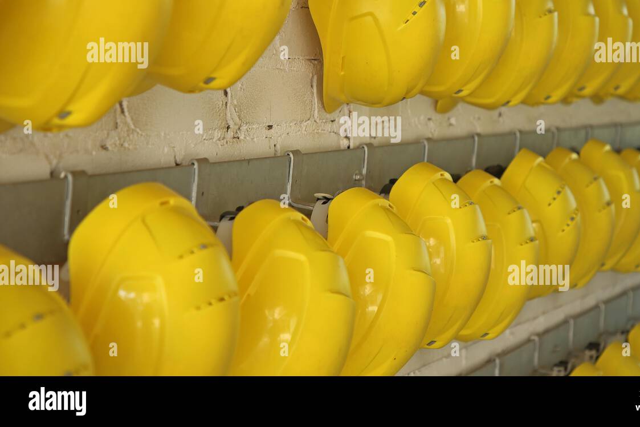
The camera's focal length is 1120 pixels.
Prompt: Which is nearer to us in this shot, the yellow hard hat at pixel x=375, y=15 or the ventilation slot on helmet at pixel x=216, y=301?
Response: ventilation slot on helmet

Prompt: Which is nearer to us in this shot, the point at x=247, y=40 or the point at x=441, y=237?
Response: point at x=247, y=40

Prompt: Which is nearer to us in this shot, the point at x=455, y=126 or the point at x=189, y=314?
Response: point at x=189, y=314

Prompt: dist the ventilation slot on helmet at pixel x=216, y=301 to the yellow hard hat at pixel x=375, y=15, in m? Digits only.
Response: 0.51

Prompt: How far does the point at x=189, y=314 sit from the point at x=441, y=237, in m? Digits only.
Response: 0.56

